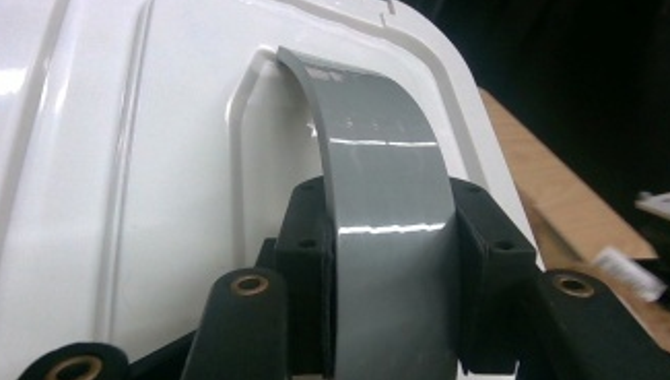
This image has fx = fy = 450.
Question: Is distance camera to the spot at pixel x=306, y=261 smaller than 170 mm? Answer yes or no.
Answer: Yes.

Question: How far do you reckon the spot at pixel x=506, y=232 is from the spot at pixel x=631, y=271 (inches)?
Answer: 12.2 in.

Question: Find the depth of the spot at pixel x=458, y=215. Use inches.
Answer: 3.4 in.

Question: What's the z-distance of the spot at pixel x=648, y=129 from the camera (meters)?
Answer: 1.289 m.

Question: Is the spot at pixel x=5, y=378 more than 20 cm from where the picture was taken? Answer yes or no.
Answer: No.

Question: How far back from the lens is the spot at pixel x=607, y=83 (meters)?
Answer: 1.361 m.

